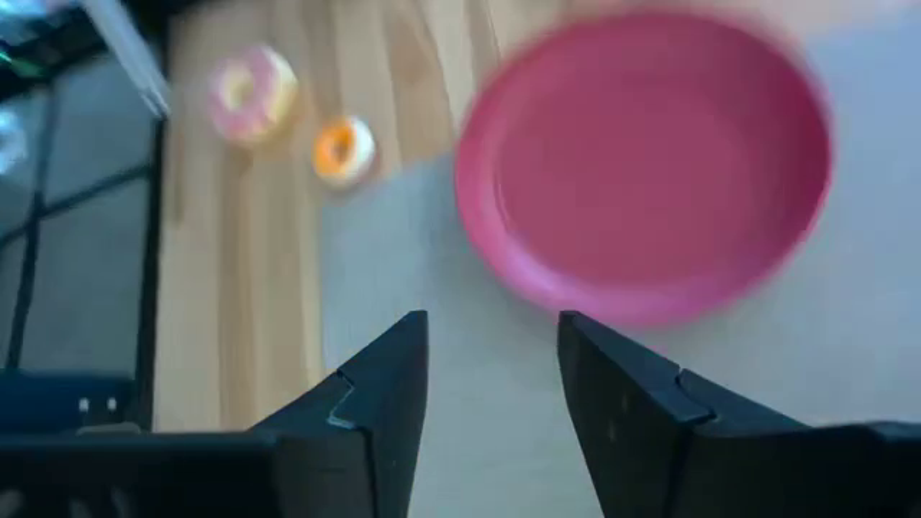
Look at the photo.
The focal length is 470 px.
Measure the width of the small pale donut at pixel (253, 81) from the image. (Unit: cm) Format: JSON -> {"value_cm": 7.8}
